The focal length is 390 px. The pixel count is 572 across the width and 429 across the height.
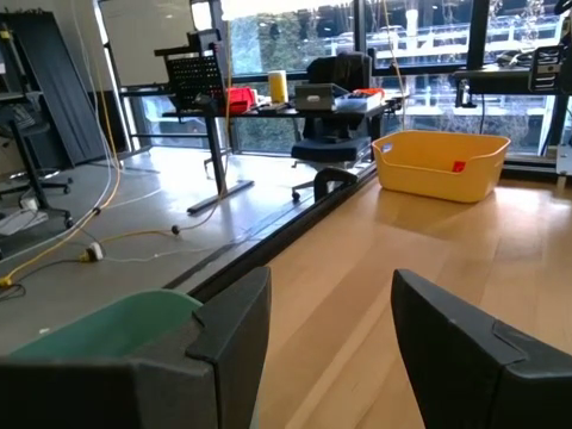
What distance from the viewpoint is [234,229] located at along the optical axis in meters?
2.743

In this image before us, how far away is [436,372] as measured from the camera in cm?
7.8

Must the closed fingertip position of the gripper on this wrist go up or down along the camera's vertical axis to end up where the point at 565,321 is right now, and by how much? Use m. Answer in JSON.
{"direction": "down", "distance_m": 0.076}

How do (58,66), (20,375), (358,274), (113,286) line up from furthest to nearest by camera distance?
(58,66), (113,286), (358,274), (20,375)

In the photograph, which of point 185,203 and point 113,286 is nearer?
point 113,286

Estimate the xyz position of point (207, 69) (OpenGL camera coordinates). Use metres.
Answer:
(-0.456, 0.849, -2.281)

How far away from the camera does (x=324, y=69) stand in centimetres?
266.9

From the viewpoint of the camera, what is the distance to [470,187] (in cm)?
58.3

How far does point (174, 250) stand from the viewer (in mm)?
2508

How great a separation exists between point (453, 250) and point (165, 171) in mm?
4179

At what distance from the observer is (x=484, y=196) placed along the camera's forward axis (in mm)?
600

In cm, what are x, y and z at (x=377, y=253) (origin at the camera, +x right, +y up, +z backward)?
(11.6, -4.9, -48.5)

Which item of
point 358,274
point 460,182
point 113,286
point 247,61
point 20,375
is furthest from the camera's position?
point 247,61

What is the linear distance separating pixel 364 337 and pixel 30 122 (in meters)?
3.322

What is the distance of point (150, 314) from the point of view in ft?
0.959

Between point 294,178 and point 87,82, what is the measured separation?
8.808 feet

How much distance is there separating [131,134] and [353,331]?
194.98 inches

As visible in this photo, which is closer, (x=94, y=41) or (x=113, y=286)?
(x=113, y=286)

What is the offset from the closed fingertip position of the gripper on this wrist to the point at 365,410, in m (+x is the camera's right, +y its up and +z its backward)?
(0.044, -0.121, -0.165)

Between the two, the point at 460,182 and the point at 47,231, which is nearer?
the point at 460,182

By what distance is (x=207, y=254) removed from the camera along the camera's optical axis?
7.952 feet

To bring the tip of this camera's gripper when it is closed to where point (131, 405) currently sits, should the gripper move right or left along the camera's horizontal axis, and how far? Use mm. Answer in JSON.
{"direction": "left", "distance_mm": 28}

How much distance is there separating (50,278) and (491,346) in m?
2.714

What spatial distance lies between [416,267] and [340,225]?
5.94 inches

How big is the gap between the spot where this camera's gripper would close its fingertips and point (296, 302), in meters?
0.306

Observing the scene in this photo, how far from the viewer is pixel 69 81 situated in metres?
4.161

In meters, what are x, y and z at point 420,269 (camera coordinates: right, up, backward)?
(0.155, -0.064, -0.440)
